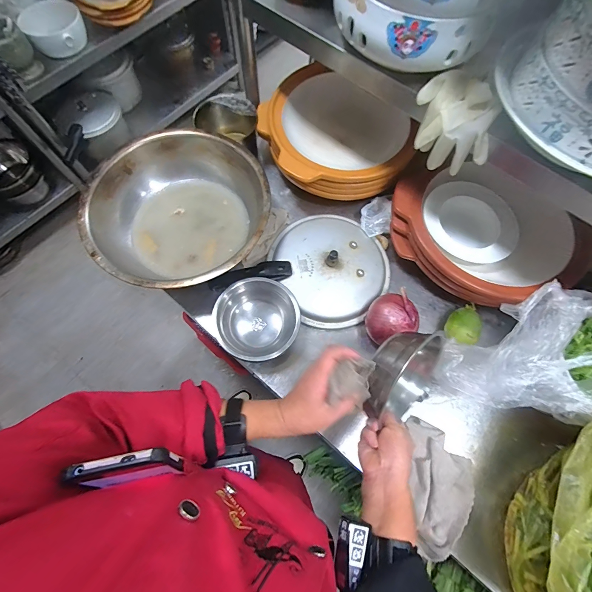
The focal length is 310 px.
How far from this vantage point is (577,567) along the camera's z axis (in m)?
0.39

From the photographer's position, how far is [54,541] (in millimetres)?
190

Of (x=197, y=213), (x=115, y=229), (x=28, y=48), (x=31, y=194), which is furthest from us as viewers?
(x=31, y=194)

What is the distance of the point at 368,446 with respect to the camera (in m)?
0.44

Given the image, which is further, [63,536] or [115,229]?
[115,229]

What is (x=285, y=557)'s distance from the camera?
25.6 centimetres

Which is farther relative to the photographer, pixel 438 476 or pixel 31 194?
pixel 31 194

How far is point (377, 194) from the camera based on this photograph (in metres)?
0.76

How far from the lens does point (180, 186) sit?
2.503 feet

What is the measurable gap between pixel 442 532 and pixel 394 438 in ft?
0.98

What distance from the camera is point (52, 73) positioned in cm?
123.0

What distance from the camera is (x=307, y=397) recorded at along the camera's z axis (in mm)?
394

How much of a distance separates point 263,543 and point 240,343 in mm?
396

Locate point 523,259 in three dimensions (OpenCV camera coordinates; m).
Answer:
(0.484, -0.078, 0.652)

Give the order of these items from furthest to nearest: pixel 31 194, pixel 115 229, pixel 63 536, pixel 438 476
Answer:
pixel 31 194 → pixel 115 229 → pixel 438 476 → pixel 63 536

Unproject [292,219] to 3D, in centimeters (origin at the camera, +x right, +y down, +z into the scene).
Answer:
(-0.8, -19.6, 78.0)

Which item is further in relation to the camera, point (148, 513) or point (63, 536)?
point (148, 513)

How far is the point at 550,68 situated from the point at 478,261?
354mm

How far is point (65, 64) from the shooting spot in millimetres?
1247

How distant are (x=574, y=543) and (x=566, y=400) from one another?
18.9 cm

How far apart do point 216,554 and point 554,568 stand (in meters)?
0.47

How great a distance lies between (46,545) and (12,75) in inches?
60.97

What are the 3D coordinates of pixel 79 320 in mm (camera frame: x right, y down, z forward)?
(-1064, 118, 1503)
